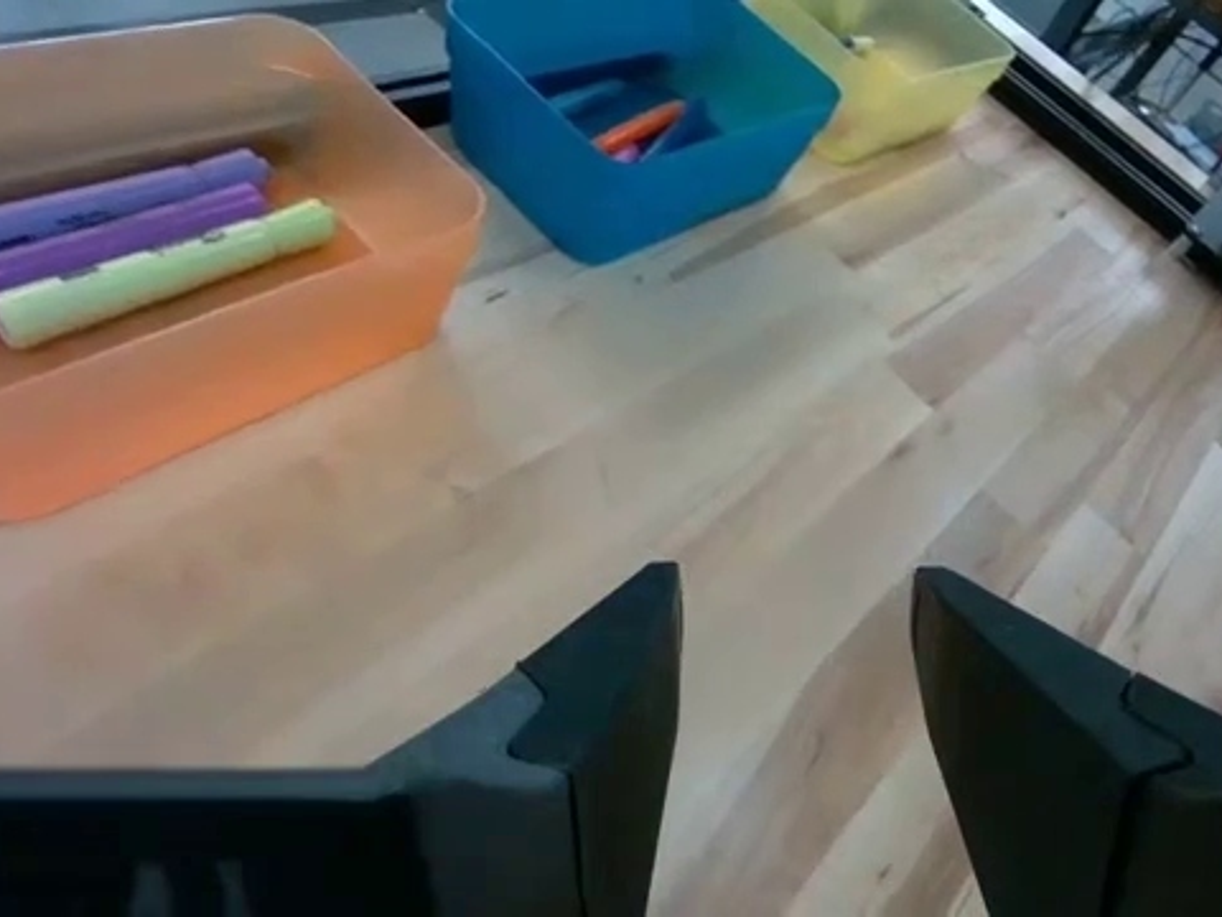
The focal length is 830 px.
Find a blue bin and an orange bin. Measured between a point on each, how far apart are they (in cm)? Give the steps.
Blue bin: pixel (609, 205), depth ≈ 36.8 cm
Orange bin: pixel (82, 110), depth ≈ 28.9 cm
Difference across the image ≈ 17.6 cm
Depth difference = 36.8 - 28.9 = 7.9 cm
Total distance = √(difference across the image² + depth difference²) = √(17.6² + 7.9²) = 19.3 cm
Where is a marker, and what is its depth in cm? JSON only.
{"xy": [54, 306], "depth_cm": 26.8}
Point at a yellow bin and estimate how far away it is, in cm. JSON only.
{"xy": [902, 47], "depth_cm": 65.5}
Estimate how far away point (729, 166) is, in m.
0.416
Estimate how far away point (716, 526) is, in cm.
34.1
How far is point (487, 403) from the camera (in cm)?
33.3
